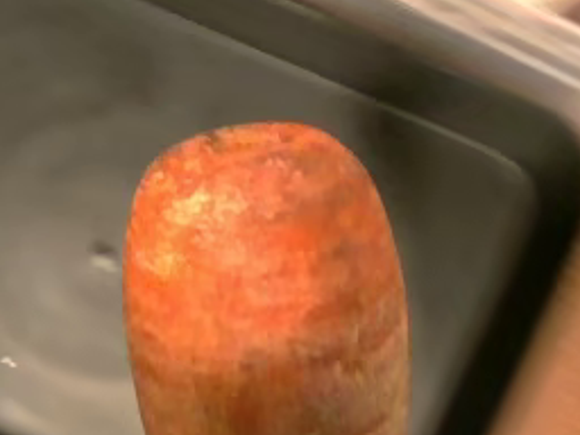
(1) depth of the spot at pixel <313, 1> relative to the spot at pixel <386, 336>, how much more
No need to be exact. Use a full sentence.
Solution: The range offset of the spot at pixel <313, 1> beyond the spot at pixel <386, 336> is 6 in.
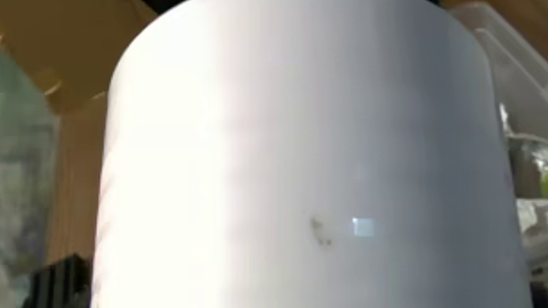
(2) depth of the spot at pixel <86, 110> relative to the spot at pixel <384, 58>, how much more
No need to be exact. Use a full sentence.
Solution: The range offset of the spot at pixel <86, 110> beyond the spot at pixel <384, 58> is 37 in.
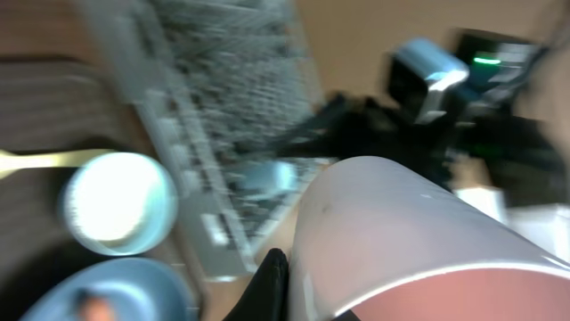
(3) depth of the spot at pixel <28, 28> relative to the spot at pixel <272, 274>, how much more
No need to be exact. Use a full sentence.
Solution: The range offset of the spot at pixel <28, 28> beyond the spot at pixel <272, 274> is 10 in.
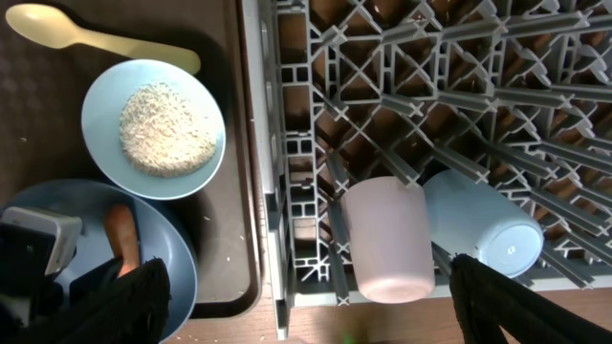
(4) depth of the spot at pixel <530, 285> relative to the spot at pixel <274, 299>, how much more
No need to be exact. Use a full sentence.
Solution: The range offset of the spot at pixel <530, 285> beyond the spot at pixel <274, 299> is 3 in.
